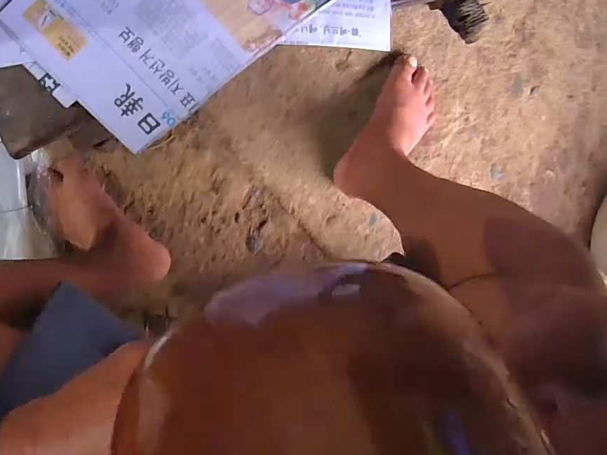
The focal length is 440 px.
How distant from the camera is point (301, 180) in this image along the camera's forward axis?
0.68 meters

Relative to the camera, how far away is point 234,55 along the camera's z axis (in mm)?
387

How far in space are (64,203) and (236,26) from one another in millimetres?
360

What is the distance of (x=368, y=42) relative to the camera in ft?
1.39

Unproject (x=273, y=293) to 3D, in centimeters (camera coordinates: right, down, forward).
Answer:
(-5.0, 11.0, 73.0)

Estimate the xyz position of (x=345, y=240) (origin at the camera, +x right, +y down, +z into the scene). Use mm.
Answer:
(71, 21, 730)

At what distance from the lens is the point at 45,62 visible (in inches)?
12.97

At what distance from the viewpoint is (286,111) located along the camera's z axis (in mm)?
646

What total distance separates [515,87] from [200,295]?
2.314ft

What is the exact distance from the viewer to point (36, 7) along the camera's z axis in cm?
30.8

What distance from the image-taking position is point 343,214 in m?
0.72

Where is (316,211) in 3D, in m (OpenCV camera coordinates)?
(0.021, -0.026, 0.702)

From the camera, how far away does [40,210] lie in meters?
0.54

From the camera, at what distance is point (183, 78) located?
1.259 feet
